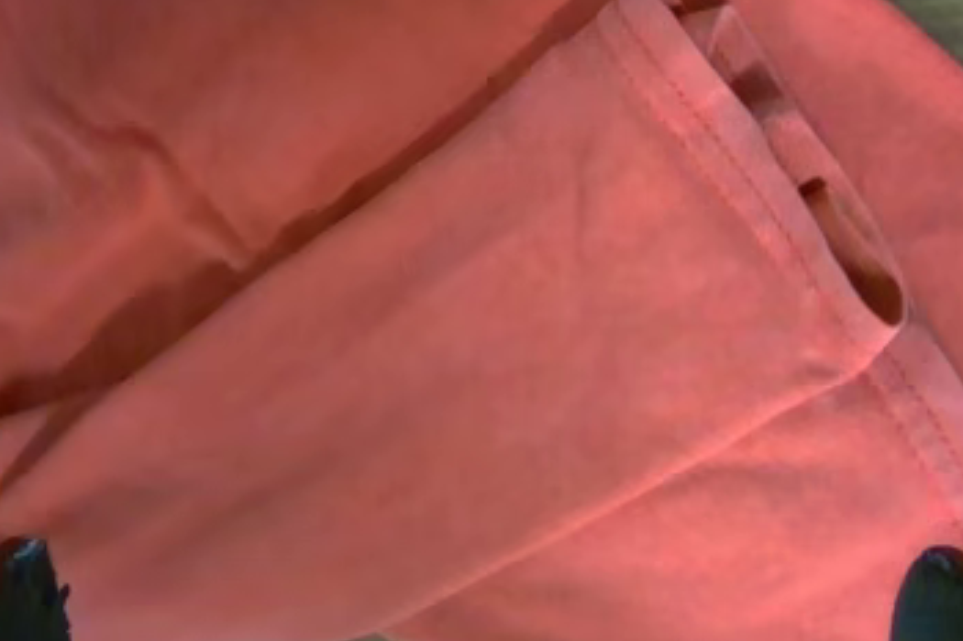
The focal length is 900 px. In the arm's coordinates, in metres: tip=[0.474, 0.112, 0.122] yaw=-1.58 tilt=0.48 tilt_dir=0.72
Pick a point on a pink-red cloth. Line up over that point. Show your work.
Pink-red cloth: pixel (312, 207)
Going straight down, the gripper lands at: (648, 380)
Error right in the image ≈ -0.089 m
Error up in the image ≈ 0.037 m
Image right, in the arm's axes = (cos(yaw), sin(yaw)) = (cos(-1.58), sin(-1.58)) = (-0.009, -1.000)
Image up, in the arm's axes = (-sin(yaw), cos(yaw)) = (1.000, -0.009)
Move = error right * image right + error up * image up = -0.089 * (-0.009, -1.000) + 0.037 * (1.000, -0.009) = (0.038, 0.089) m
Goal = tip + move = (0.474, 0.112) + (0.038, 0.089) = (0.512, 0.201) m
Length of the move = sqrt(0.038^2 + 0.089^2) = 0.097 m
Lined up before the move (within 0.02 m)? 0.097 >= 0.02, so no
